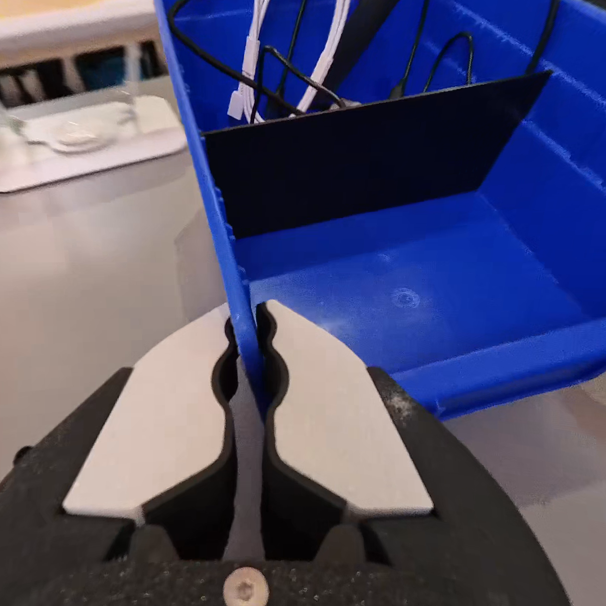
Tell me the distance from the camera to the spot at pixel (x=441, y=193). 11.1 inches
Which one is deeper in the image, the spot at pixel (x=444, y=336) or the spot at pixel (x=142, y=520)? the spot at pixel (x=444, y=336)
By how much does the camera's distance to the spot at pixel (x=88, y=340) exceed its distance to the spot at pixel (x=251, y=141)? 1.8 inches
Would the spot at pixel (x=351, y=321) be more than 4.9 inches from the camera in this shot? yes
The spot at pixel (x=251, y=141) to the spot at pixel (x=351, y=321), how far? 4.4 inches
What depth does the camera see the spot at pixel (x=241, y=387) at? 9.0 inches
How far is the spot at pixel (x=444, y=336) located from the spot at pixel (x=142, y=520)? 7.6 inches
